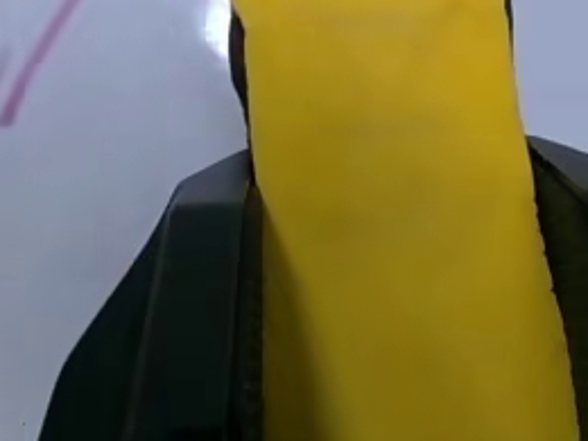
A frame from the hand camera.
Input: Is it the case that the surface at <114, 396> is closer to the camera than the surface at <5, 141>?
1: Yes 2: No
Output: 1: Yes
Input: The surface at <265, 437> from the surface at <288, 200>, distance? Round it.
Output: 0.02 meters.
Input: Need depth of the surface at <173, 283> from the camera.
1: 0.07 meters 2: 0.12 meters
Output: 1: 0.07 meters
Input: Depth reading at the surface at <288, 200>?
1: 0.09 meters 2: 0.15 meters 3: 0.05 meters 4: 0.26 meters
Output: 1: 0.09 meters
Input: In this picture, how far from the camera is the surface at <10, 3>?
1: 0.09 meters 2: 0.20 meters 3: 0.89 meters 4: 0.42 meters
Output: 2: 0.20 meters
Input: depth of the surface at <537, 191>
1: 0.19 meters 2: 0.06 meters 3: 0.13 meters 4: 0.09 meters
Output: 4: 0.09 meters
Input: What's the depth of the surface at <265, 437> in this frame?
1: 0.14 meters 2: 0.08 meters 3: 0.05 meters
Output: 2: 0.08 meters
